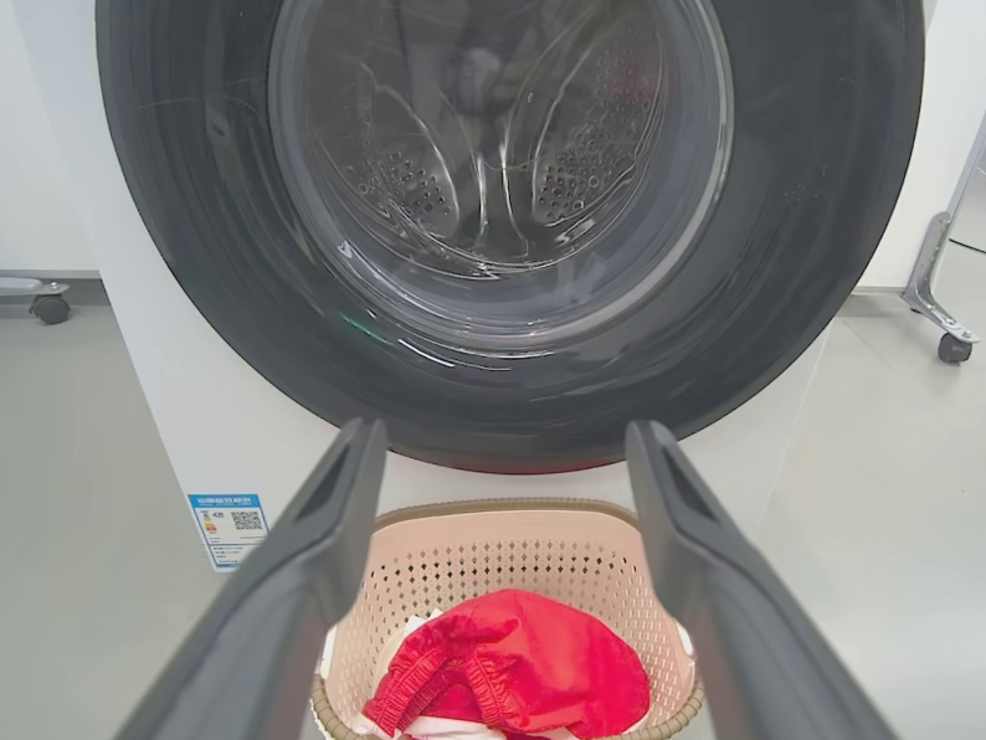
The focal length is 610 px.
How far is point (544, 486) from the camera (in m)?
0.561
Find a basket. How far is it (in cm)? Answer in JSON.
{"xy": [452, 551], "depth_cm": 55.0}
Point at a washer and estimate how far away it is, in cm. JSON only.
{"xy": [486, 142], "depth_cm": 43.4}
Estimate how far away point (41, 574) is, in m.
0.621
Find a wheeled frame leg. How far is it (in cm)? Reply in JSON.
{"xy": [955, 347], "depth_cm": 105.1}
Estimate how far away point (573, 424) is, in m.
0.462
